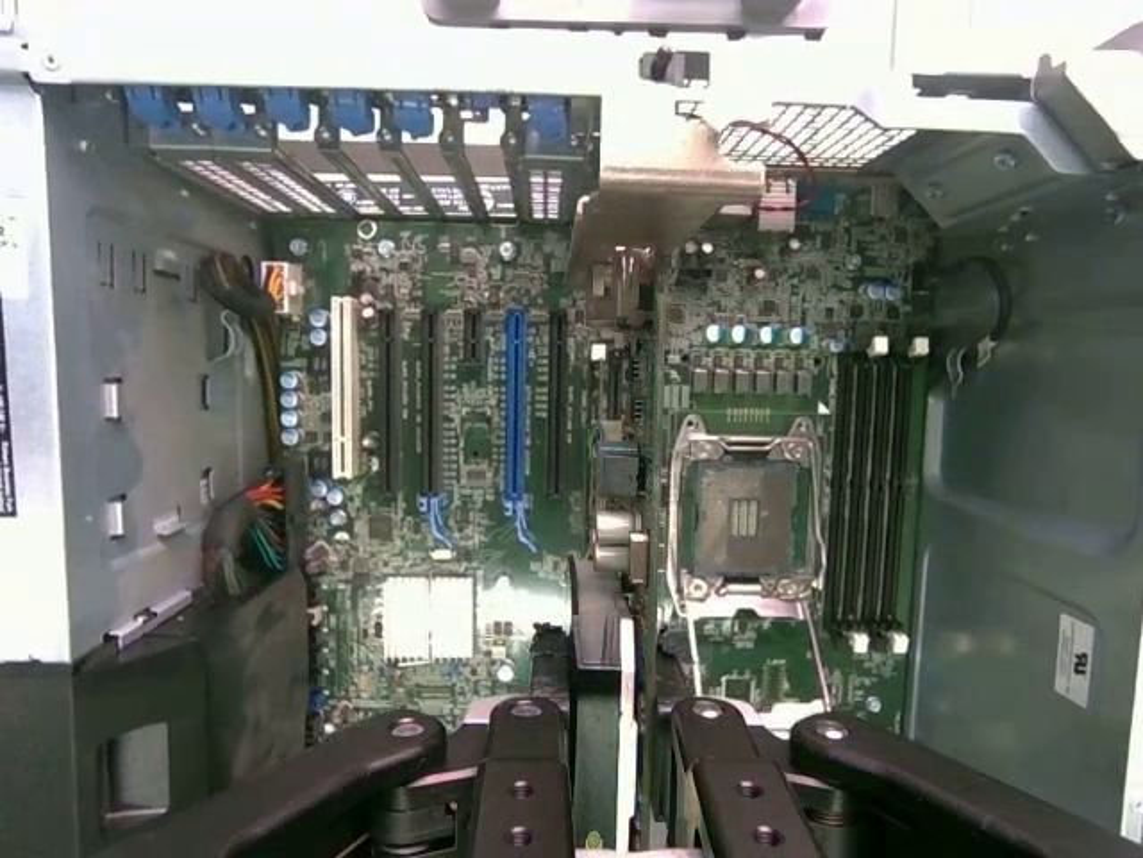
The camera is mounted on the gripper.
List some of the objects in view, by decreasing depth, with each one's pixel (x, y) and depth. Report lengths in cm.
1. black PCIe slot: [877, 569], 35.8 cm
2. black RAM slot: [847, 474], 35.3 cm
3. black RAM slot: [842, 488], 35.2 cm
4. green motherboard: [461, 417], 34.6 cm
5. black PCIe slot: [904, 372], 34.6 cm
6. black PCIe slot: [431, 390], 34.4 cm
7. black PCIe slot: [388, 395], 34.3 cm
8. blue PCIe slot: [517, 320], 33.8 cm
9. black PCIe slot: [558, 324], 33.8 cm
10. black RAM slot: [472, 320], 33.6 cm
11. white PCI slot: [345, 370], 33.2 cm
12. colored wire bundle: [265, 533], 31.4 cm
13. colored wire bundle: [231, 281], 27.7 cm

